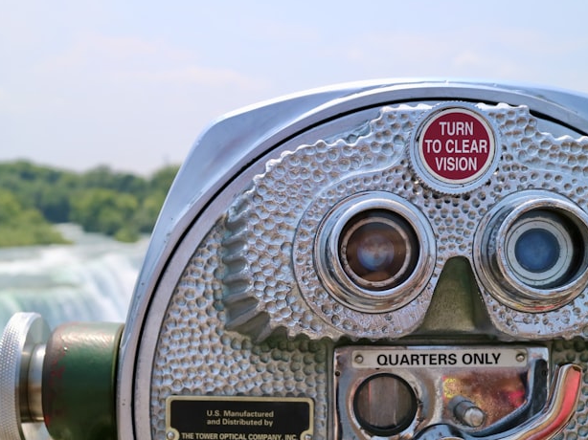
**The red round sign width?**
~1.3 in.

**Estimate the camera's range to the red round sign.**
~22.3 in.

**Estimate how far from the lens the silver knob is.**
~24.0 in.

